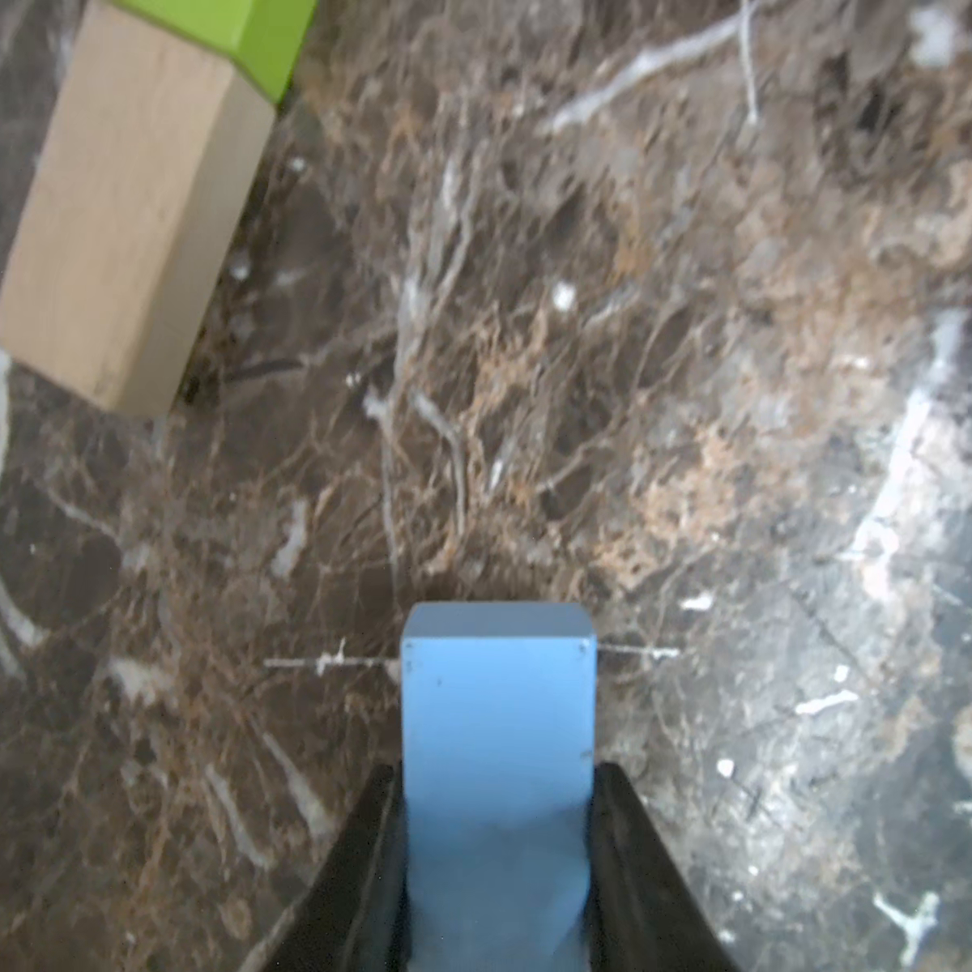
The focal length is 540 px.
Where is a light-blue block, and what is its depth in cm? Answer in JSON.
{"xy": [498, 662], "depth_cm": 8.0}
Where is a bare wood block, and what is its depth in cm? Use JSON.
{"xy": [158, 130], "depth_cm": 9.1}
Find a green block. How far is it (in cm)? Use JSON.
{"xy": [250, 31], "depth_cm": 8.9}
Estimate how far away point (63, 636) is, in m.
0.119
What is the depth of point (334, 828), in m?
0.113
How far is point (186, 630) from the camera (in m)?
0.115
